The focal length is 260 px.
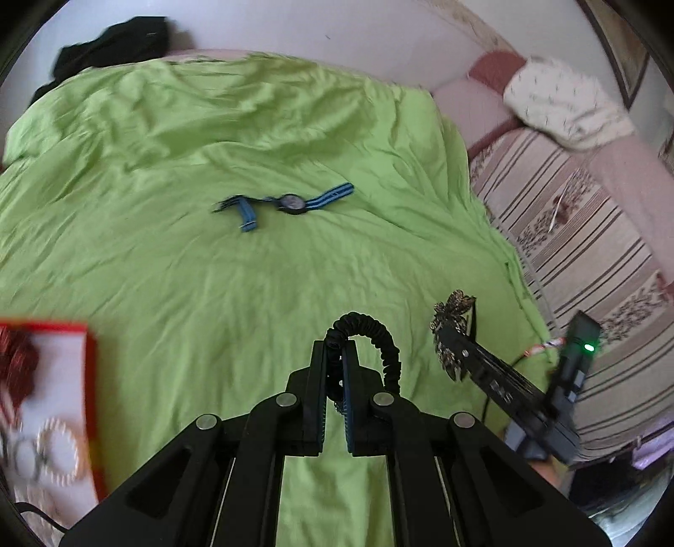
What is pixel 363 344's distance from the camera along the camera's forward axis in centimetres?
28.7

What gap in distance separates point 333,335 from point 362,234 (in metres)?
0.298

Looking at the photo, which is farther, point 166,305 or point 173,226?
point 173,226

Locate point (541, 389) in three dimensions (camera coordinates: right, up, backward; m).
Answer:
(0.348, -0.181, -0.303)

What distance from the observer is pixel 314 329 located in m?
0.282

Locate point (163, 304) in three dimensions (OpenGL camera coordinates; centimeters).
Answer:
(-18.3, -2.4, -23.1)

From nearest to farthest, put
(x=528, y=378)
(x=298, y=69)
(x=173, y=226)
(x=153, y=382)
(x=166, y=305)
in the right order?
(x=153, y=382), (x=166, y=305), (x=173, y=226), (x=528, y=378), (x=298, y=69)

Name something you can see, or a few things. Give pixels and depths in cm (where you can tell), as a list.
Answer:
- blue striped strap (291, 203): 38.3 cm
- red-rimmed jewelry box (91, 379)
- black ruffled bracelet (371, 341)
- green bedsheet (169, 261): 25.9 cm
- dark garment (114, 44)
- striped floral bedcover (590, 253)

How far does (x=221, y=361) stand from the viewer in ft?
0.736

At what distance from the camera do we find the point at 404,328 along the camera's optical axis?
31.5 cm

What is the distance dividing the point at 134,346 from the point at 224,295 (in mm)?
117

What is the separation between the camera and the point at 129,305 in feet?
0.702

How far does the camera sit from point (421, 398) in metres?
0.264

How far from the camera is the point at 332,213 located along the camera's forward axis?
401mm

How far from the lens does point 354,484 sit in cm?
18.4

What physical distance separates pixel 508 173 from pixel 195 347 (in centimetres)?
66.7

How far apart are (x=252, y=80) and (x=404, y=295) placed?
0.431 meters

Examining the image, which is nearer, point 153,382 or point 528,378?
point 153,382
